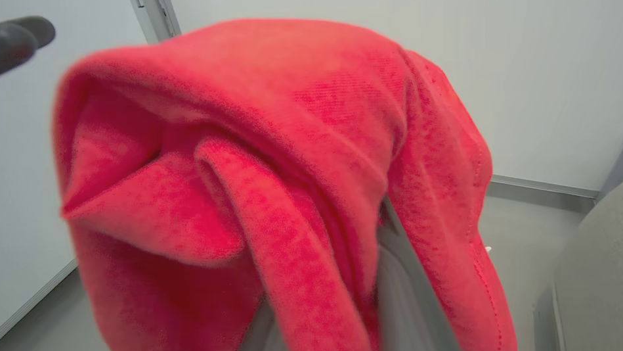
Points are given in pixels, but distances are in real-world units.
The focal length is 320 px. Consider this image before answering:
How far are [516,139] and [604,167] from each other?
17.6cm

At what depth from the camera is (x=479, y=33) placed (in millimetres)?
524

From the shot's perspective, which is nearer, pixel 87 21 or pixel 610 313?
pixel 610 313

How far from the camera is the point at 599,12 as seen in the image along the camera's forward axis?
43.6 cm

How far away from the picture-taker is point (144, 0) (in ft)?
2.185

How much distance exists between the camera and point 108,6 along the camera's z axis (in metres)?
0.576

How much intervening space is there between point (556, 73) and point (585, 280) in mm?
365

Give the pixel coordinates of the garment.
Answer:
(284, 152)

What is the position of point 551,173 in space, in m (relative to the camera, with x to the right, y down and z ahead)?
(0.506, -0.004, 0.629)

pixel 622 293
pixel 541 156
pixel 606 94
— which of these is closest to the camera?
pixel 622 293

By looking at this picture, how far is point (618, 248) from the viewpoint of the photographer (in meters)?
0.306

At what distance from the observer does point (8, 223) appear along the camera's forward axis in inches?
20.23

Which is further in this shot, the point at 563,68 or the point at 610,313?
the point at 563,68

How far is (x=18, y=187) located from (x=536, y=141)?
91.6 centimetres

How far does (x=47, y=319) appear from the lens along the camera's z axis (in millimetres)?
615

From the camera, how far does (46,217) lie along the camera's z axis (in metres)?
0.569

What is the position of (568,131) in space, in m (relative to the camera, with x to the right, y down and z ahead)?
(0.496, -0.083, 0.566)

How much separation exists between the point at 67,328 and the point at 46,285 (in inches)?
3.30
